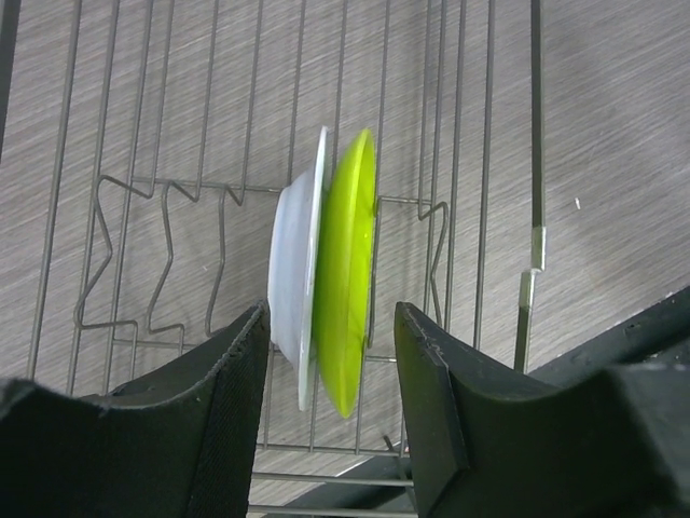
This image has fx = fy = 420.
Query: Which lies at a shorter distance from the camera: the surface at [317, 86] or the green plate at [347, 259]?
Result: the green plate at [347, 259]
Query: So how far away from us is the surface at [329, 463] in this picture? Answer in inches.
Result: 11.6 inches
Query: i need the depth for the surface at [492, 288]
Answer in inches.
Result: 12.3 inches
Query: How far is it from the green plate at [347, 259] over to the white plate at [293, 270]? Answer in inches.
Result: 1.1 inches
